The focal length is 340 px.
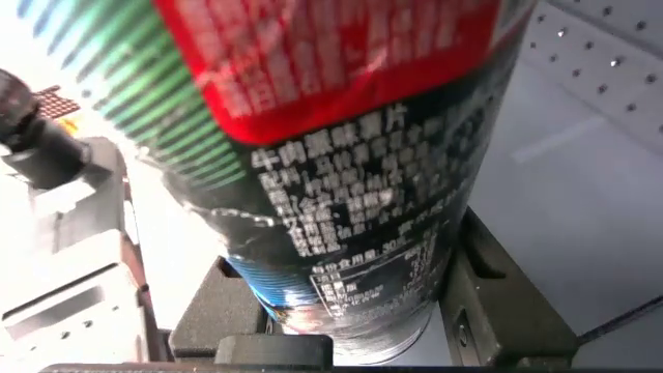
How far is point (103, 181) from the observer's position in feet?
1.550

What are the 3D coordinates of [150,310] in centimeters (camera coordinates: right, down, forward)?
(-21.1, 14.6, 39.4)

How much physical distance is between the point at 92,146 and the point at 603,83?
617mm

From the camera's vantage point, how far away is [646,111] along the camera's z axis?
9.36 inches

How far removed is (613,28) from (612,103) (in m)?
0.055

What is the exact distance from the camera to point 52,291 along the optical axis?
0.388 metres

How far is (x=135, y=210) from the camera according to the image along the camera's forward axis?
496mm

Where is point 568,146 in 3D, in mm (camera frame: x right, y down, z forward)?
(193, -32, 274)

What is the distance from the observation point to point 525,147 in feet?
0.926

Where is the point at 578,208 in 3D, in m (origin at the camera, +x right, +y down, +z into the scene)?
(0.178, 0.017, 0.242)

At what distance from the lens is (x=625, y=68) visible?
241 mm

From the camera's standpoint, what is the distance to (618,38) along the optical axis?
237mm

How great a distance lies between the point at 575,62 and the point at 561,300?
7.56 inches

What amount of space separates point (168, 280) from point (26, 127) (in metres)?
0.259

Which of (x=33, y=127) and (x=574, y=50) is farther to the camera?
(x=33, y=127)

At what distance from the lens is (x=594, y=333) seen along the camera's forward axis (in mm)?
197

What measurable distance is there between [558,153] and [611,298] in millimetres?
117

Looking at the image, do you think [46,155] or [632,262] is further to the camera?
[46,155]

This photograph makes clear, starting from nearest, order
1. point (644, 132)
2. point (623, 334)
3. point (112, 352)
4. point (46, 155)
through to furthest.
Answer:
point (623, 334)
point (644, 132)
point (112, 352)
point (46, 155)

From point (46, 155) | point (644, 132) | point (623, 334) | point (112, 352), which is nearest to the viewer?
point (623, 334)

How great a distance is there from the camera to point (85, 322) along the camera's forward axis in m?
0.377

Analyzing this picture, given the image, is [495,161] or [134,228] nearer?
[495,161]

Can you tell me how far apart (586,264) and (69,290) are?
0.503 m
